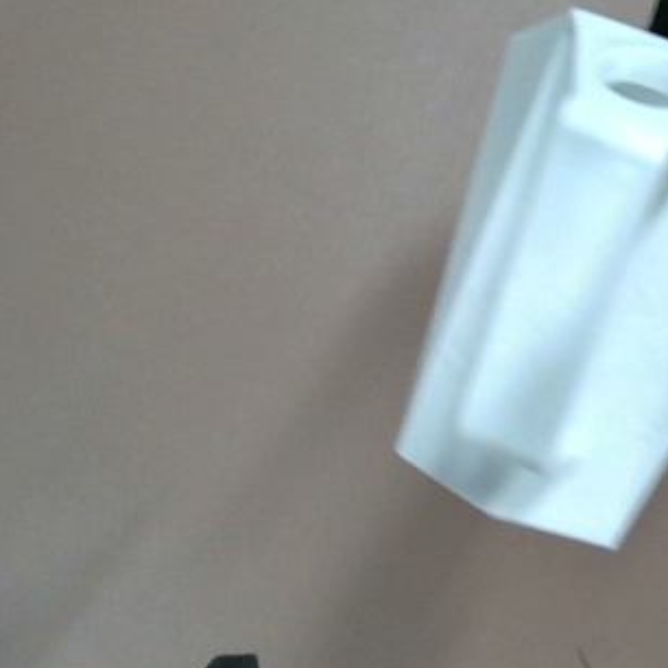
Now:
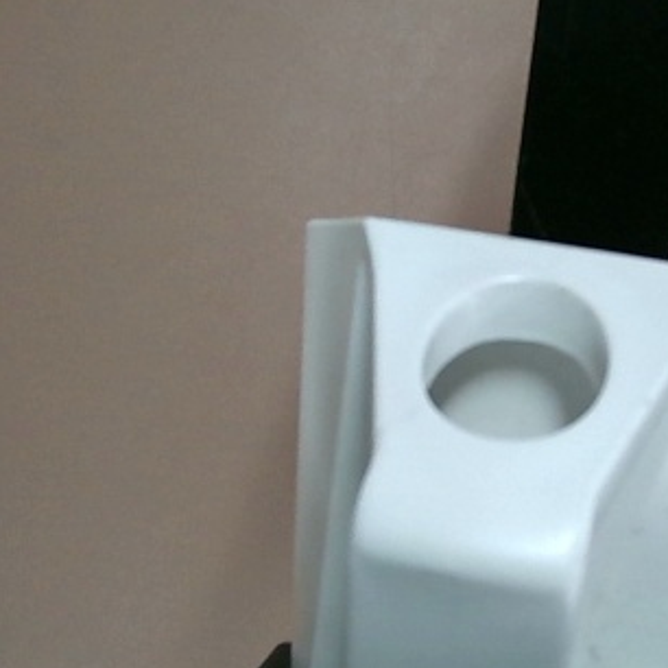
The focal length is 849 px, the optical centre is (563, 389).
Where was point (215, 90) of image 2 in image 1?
[362, 21]
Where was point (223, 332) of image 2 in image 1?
[331, 228]
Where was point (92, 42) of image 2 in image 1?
out of view
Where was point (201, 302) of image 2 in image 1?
[318, 198]
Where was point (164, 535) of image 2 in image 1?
[251, 389]
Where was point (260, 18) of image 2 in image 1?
out of view
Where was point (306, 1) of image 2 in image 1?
out of view
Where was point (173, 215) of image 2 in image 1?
[308, 120]
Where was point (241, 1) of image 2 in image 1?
out of view
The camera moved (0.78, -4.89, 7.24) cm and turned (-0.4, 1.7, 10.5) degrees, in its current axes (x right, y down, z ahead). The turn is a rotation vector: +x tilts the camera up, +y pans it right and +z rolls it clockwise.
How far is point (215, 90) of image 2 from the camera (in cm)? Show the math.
Match in image 1: (362, 21)
Lens distortion: small
Without the rotation = (362, 21) rotated by (0.4, -1.7, -10.5) degrees = (269, 56)
Disparity in x = 269 − 215 = 54 px
Pixels from centre = 269 − 563 = -294 px
Depth = (focal length × move right − pixels from centre × move ahead) / disparity = (849 × 0.78 − (-294) × 7.24) / 54 = (662.22 − (-2128.56)) / 54 = 2790.78 / 54 = 51.7 cm
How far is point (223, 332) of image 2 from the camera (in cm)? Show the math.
Match in image 1: (331, 228)
Lens distortion: small
Without the rotation = (331, 228) rotated by (0.4, -1.7, -10.5) degrees = (277, 268)
Disparity in y = 268 − 332 = -64 px
Pixels from centre = 268 − 389 = -121 px
Depth = (focal length × move down − pixels from centre × move ahead) / disparity = (849 × (-4.89) − (-121) × 7.24) / (-64) = (-4151.61 − (-876.04)) / (-64) = -3275.57 / (-64) = 51.2 cm
